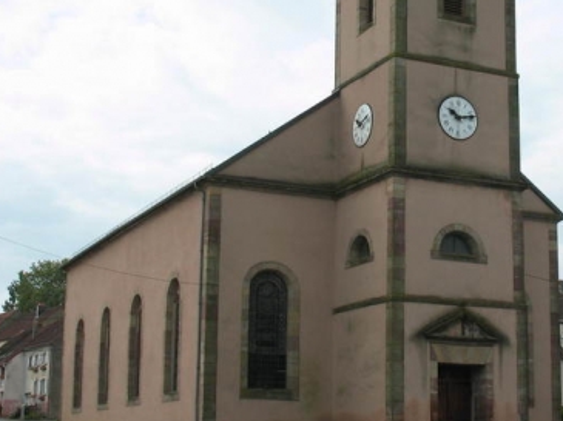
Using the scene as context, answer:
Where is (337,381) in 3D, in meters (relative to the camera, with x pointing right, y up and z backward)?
(1.68, -5.16, -35.15)

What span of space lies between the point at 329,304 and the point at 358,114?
235 inches

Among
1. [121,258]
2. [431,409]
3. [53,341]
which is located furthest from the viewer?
[53,341]

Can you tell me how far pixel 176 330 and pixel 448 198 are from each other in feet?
33.6

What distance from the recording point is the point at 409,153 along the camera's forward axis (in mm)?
33979

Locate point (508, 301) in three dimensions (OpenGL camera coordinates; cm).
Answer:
(673, -271, -3415)

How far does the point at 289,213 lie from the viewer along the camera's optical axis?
35973mm

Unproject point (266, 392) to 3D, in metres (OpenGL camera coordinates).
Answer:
(-0.44, -5.34, -34.48)

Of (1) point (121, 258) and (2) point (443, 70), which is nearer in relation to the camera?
(2) point (443, 70)

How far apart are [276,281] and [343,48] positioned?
8.29 m

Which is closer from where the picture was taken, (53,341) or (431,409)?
(431,409)

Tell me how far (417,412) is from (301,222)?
7.20 m

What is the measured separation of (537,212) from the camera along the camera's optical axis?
38.7 metres

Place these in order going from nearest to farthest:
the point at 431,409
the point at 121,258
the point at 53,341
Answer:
the point at 431,409
the point at 121,258
the point at 53,341

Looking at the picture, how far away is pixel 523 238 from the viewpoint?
36.6 meters

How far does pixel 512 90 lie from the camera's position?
3609 cm

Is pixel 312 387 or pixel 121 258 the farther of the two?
pixel 121 258

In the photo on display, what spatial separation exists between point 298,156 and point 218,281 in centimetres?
497

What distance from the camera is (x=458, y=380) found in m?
33.5

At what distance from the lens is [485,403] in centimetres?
3310

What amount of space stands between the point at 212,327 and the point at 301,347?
3.01 m

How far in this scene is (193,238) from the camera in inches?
1416

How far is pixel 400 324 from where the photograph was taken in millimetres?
32324
